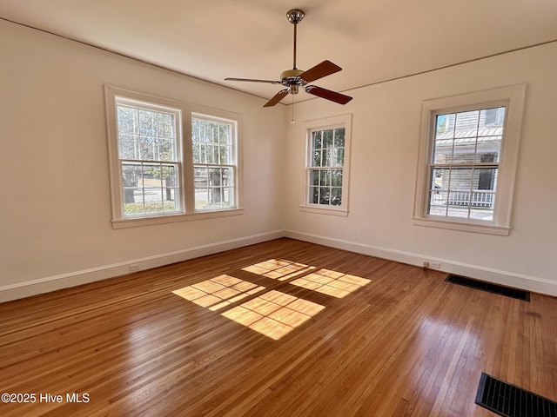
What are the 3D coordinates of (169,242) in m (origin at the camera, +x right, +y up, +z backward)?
(-1.71, -0.54, -4.11)

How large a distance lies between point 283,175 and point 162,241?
290 centimetres

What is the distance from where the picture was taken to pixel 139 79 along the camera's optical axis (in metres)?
3.61

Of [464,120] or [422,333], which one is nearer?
[422,333]

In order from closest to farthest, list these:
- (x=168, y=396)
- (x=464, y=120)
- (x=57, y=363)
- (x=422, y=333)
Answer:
(x=168, y=396) < (x=57, y=363) < (x=422, y=333) < (x=464, y=120)

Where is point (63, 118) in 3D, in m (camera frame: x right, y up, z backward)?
(-2.51, 1.05, -3.05)

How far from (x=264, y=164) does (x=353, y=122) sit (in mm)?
1906

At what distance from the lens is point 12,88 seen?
108 inches

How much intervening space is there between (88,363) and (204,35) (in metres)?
3.29

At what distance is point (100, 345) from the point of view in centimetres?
214

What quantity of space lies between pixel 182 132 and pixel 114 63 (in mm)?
1165

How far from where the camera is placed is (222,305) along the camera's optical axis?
2814 millimetres

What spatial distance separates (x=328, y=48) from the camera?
3.17 meters

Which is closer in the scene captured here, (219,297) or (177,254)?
(219,297)

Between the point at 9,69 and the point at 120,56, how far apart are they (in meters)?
1.16

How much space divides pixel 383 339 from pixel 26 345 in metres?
2.97

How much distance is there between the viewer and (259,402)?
1608mm

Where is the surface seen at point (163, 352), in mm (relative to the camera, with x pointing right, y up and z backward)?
(-905, -1130, -2053)

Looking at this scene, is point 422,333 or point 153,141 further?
point 153,141

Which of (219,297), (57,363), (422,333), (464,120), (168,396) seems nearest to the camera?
(168,396)

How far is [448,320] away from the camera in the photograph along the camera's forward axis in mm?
2594

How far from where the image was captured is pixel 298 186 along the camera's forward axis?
563 cm

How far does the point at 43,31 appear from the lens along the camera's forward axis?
113 inches
